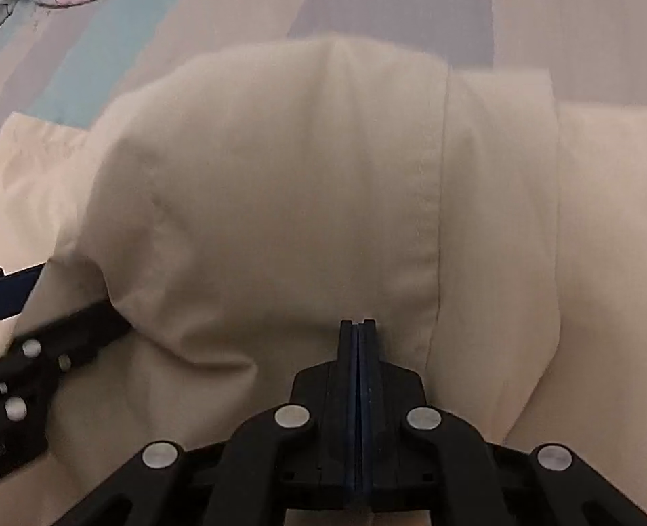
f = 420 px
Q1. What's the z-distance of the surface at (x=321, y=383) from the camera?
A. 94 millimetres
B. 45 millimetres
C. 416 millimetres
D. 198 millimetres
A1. A

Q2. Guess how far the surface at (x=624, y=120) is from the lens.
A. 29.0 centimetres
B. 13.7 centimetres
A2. B

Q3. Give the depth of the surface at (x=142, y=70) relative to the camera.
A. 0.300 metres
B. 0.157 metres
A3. A

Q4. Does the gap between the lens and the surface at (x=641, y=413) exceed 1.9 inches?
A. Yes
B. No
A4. A

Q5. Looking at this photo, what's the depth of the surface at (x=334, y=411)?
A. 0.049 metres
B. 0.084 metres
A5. B

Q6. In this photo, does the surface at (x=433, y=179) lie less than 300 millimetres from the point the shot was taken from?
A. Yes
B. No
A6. A

